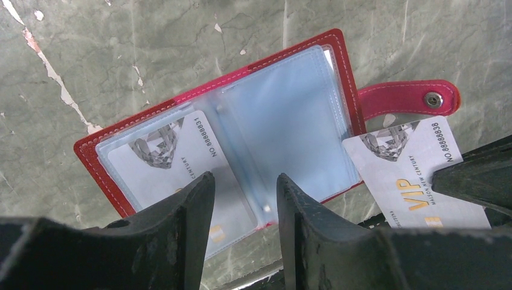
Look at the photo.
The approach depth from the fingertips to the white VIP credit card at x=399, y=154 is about 0.008 meters.
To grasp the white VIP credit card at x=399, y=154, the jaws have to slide right.
